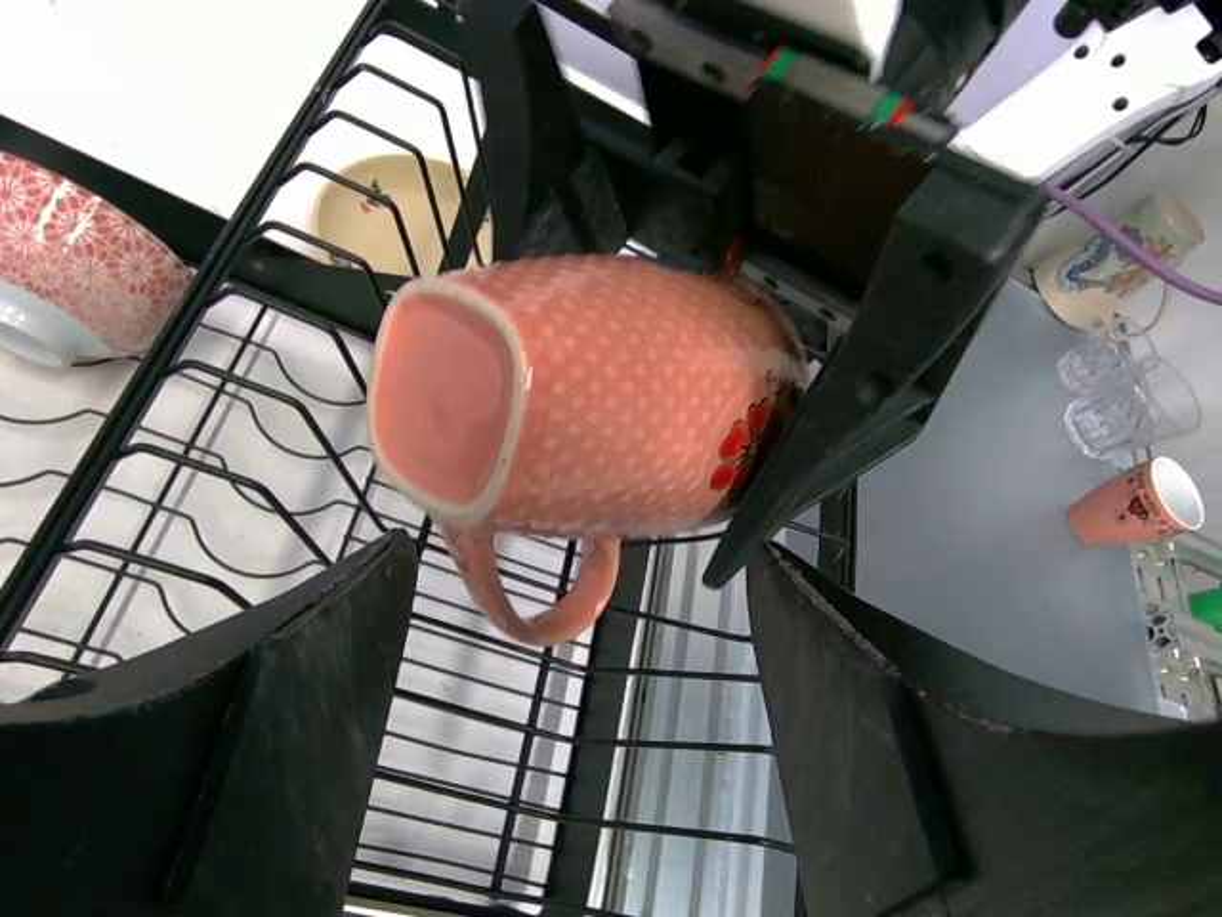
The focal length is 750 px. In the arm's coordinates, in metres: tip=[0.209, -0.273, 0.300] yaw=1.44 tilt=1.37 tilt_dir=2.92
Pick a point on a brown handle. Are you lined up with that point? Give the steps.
Brown handle: pixel (472, 549)
Where the gripper would land, going straight down: (509, 611)
Gap right in the picture ≈ -0.014 m
Gap up in the picture ≈ 0.011 m
Picture right, in the arm's axes = (cos(yaw), sin(yaw)) = (cos(1.44), sin(1.44)) = (0.130, 0.991)
Picture up, in the arm's axes = (-sin(yaw), cos(yaw)) = (-0.991, 0.130)
Move = gap right · picture right + gap up · picture up = -0.014 · (0.130, 0.991) + 0.011 · (-0.991, 0.130) = (-0.013, -0.012) m
Goal = tip + move = (0.209, -0.273) + (-0.013, -0.012) = (0.196, -0.285) m
Distance to move = √((-0.013)² + (-0.012)²) = 0.018 m
Lined up (within 0.02 m)? 0.018 < 0.02, so yes
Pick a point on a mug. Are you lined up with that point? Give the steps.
Mug: pixel (600, 400)
Where the gripper would land, going straight down: (509, 611)
Gap right in the picture ≈ 0.000 m
Gap up in the picture ≈ 0.030 m
Picture right, in the arm's axes = (cos(yaw), sin(yaw)) = (cos(1.44), sin(1.44)) = (0.130, 0.991)
Picture up, in the arm's axes = (-sin(yaw), cos(yaw)) = (-0.991, 0.130)
Move = gap right · picture right + gap up · picture up = 0.000 · (0.130, 0.991) + 0.030 · (-0.991, 0.130) = (-0.030, 0.004) m
Goal = tip + move = (0.209, -0.273) + (-0.030, 0.004) = (0.179, -0.269) m
Distance to move = √((-0.030)² + 0.004²) = 0.030 m
Lined up (within 0.02 m)? 0.030 ≥ 0.02, so no
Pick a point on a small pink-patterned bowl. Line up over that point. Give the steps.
Small pink-patterned bowl: pixel (90, 285)
Where the gripper would land, going straight down: (509, 611)
Gap right in the picture ≈ -0.158 m
Gap up in the picture ≈ 0.157 m
Picture right, in the arm's axes = (cos(yaw), sin(yaw)) = (cos(1.44), sin(1.44)) = (0.130, 0.991)
Picture up, in the arm's axes = (-sin(yaw), cos(yaw)) = (-0.991, 0.130)
Move = gap right · picture right + gap up · picture up = -0.158 · (0.130, 0.991) + 0.157 · (-0.991, 0.130) = (-0.176, -0.136) m
Goal = tip + move = (0.209, -0.273) + (-0.176, -0.136) = (0.033, -0.409) m
Distance to move = √((-0.176)² + (-0.136)²) = 0.222 m
Lined up already (within 0.02 m)? 0.222 ≥ 0.02, so no
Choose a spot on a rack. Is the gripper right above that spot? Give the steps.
Rack: pixel (210, 478)
Where the gripper would land, going straight down: (509, 611)
Gap right in the picture ≈ -0.103 m
Gap up in the picture ≈ 0.116 m
Picture right, in the arm's axes = (cos(yaw), sin(yaw)) = (cos(1.44), sin(1.44)) = (0.130, 0.991)
Picture up, in the arm's axes = (-sin(yaw), cos(yaw)) = (-0.991, 0.130)
Move = gap right · picture right + gap up · picture up = -0.103 · (0.130, 0.991) + 0.116 · (-0.991, 0.130) = (-0.128, -0.087) m
Goal = tip + move = (0.209, -0.273) + (-0.128, -0.087) = (0.081, -0.360) m
Distance to move = √((-0.128)² + (-0.087)²) = 0.155 m
Lined up (within 0.02 m)? 0.155 ≥ 0.02, so no
